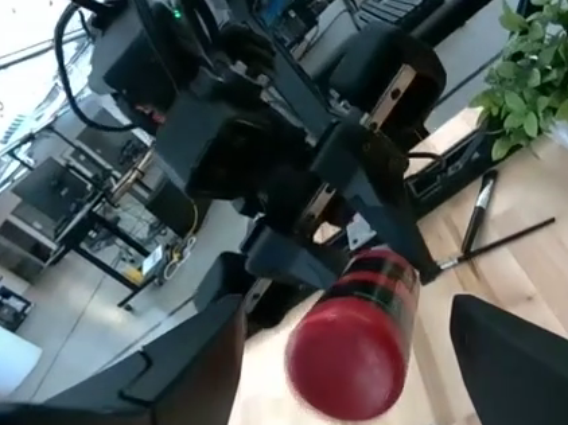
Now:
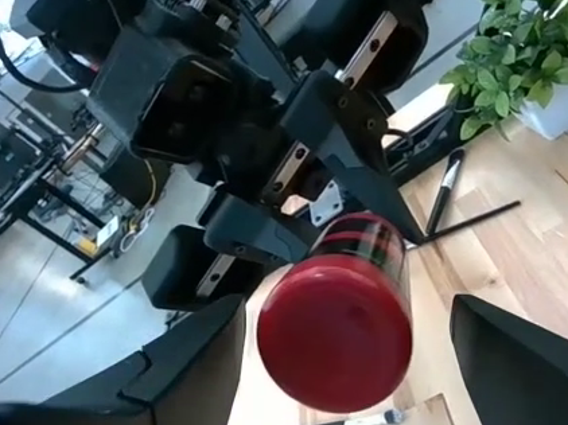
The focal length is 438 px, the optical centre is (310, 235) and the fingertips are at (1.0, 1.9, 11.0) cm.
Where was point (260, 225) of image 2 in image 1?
[294, 254]
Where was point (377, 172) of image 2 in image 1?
[397, 208]
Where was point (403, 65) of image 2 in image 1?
[422, 107]
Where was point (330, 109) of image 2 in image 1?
[354, 155]
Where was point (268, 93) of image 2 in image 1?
[301, 137]
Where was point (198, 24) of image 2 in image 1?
[241, 87]
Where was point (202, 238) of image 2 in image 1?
[244, 264]
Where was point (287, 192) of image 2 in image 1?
[319, 222]
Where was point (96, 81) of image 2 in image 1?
[157, 135]
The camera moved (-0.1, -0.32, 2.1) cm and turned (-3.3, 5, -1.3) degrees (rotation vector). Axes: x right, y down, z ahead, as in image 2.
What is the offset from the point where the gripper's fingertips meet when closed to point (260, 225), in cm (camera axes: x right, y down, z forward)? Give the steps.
In image 1: (294, 254)
Lens distortion: small
With the camera's turn undone = (294, 254) rotated by (3.3, -5, 1.3) degrees = (255, 228)
Shift in x = 255 - 260 = -5 px, too small to triangulate
Depth ≈ 19.9 cm
Right of the camera = (x - centre x) × depth / focal length = (260 - 310) × 19.9 / 438 = -2.3 cm
Down from the camera = (y - centre y) × depth / focal length = (225 - 235) × 19.9 / 438 = -0.5 cm
From the fingertips = (right, down, depth) - fingertips = (-2.3, -0.5, 19.9) - (1.0, 1.9, 11.0) = (-3.3, -2.4, 8.9) cm
Would the fingertips close on that exact spot? no
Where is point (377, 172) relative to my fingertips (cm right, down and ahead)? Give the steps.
In image 1: (397, 208)
Lens distortion: too large to triangulate
Depth ≈ 18.2 cm
Right of the camera = (x - centre x) × depth / focal length = (377 - 310) × 18.2 / 438 = 2.8 cm
Down from the camera = (y - centre y) × depth / focal length = (172 - 235) × 18.2 / 438 = -2.6 cm
From the fingertips = (right, down, depth) - fingertips = (2.8, -2.6, 18.2) - (1.0, 1.9, 11.0) = (1.8, -4.5, 7.2) cm
Would the fingertips close on that exact spot? no
